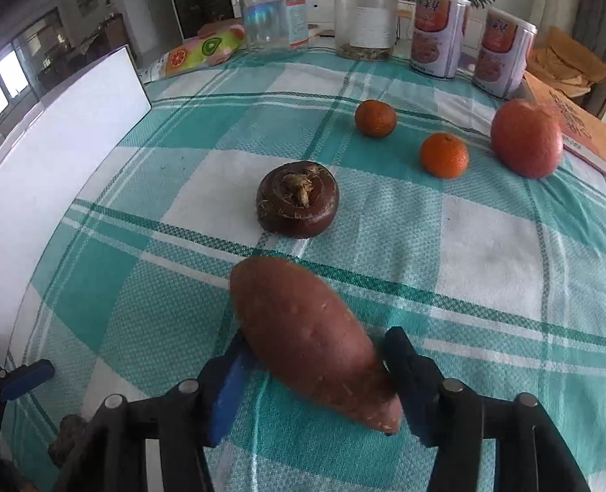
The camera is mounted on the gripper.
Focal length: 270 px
Estimate, in the real 3D scene, the distance from the large red fruit @ (526, 139) to pixel (184, 166). (Unit: mm)
=> 267 millimetres
what is distance of the green checked tablecloth @ (491, 269) to the camera
(Unit: mm)
=> 128 millimetres
How far is the reddish sweet potato @ (310, 344) located from the green checked tablecloth @ (491, 269)? (Unit: mm)
=> 115 millimetres
distance from camera to the reddish sweet potato @ (310, 344)? (Unit: mm)
=> 87 millimetres
Tell me the distance from the viewpoint to the large red fruit @ (526, 139). (Unit: mm)
=> 139 millimetres
Is pixel (253, 442) out past 240 millimetres from the camera?
=> no
Please report the distance between the lens and pixel (156, 433). (Unit: mm)
=> 58 millimetres
